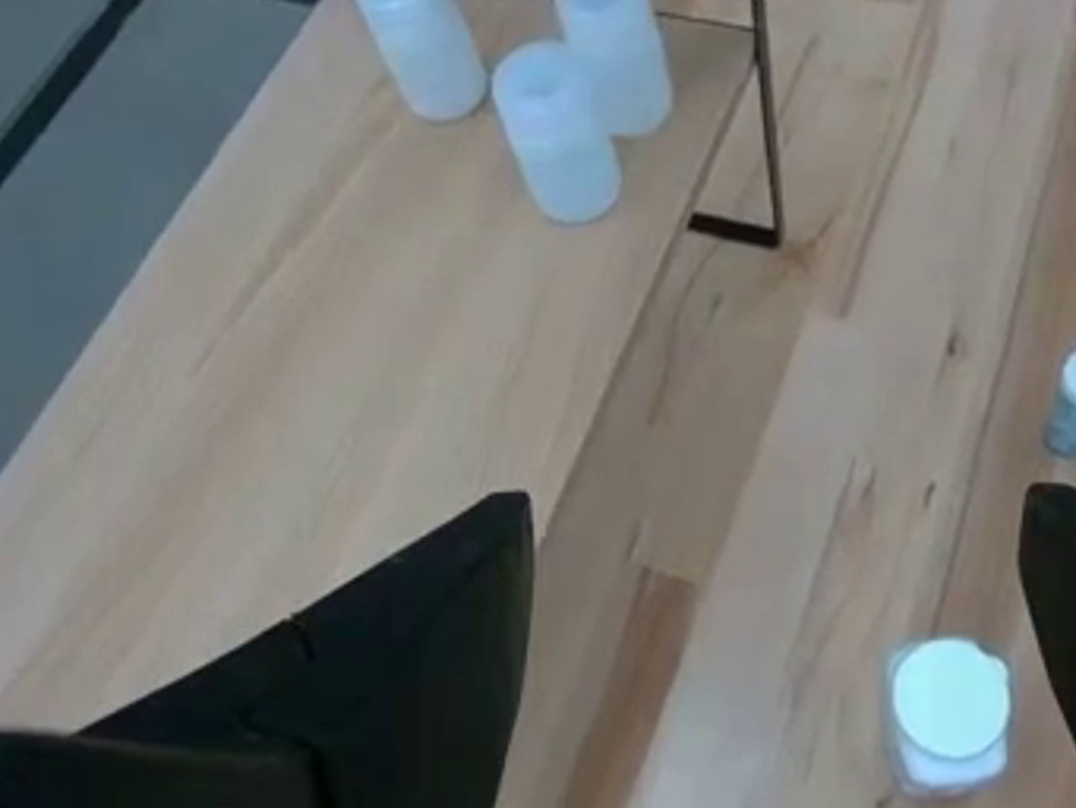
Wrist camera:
Sweeping across the image from its right edge, which of the round white cap @ x=948, y=689 or the chunky white bottle @ x=556, y=137 would the gripper draw level with first? the round white cap
Seen from the camera, in which direction would pushing the chunky white bottle @ x=556, y=137 sideways never bring it nearer to the round white cap @ x=948, y=689: left or right? left
